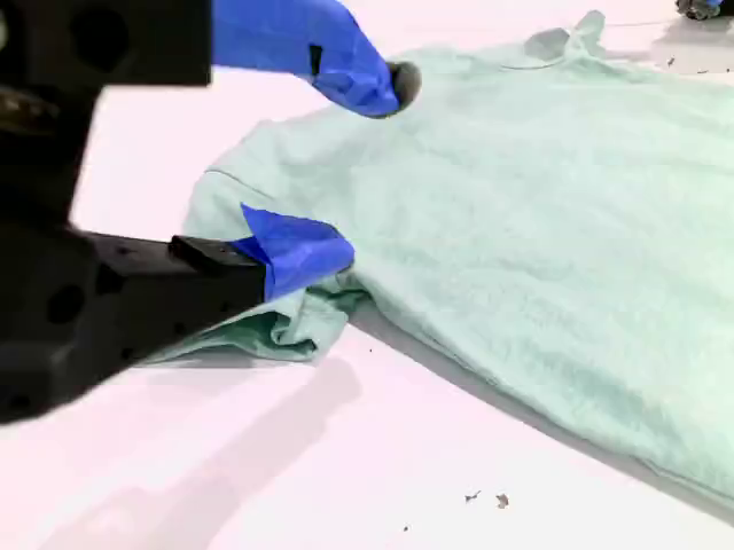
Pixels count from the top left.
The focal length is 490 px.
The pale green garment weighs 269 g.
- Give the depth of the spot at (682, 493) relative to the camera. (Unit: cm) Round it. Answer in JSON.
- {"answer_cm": 12}
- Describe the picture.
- A black gripper with blue-taped fingertips is over a pale green shirt lying on a white surface.
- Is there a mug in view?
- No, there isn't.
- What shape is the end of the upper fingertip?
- The end of the upper fingertip is rounded.
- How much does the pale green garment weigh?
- 269 g
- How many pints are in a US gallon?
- There are 8 US pints in a US gallon.
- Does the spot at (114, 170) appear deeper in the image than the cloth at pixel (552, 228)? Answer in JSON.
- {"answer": true}
